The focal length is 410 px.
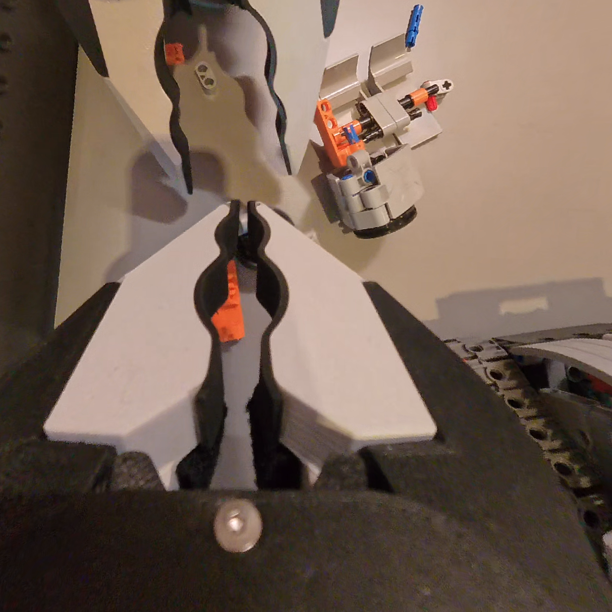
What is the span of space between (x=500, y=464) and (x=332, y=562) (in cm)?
3.1

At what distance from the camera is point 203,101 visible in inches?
7.73

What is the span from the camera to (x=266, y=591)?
4.9 centimetres

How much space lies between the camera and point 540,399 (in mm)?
183

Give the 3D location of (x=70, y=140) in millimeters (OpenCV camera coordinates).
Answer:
(-122, -86, 182)

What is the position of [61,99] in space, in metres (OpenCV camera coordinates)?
(-0.123, -0.103, 0.172)

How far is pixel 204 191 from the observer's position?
199 mm

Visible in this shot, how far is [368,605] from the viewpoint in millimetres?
50

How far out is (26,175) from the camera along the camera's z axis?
0.538 feet

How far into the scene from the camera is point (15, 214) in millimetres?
163

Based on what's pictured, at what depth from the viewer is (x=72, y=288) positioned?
188 millimetres

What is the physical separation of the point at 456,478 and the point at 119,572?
1.82 inches

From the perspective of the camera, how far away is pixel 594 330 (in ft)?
0.697

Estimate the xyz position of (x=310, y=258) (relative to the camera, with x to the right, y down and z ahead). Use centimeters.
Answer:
(0.0, -1.3, 10.4)
